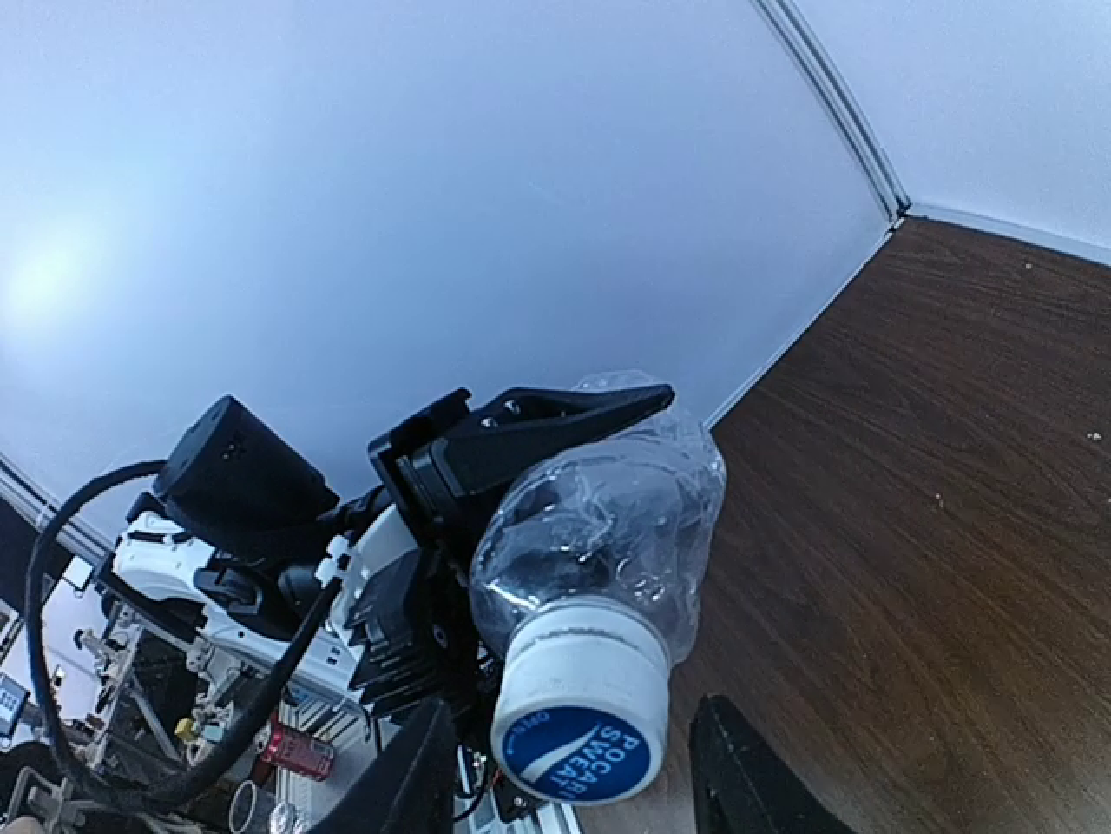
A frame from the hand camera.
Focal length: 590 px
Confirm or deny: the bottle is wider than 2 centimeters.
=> Yes
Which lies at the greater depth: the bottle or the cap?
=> bottle
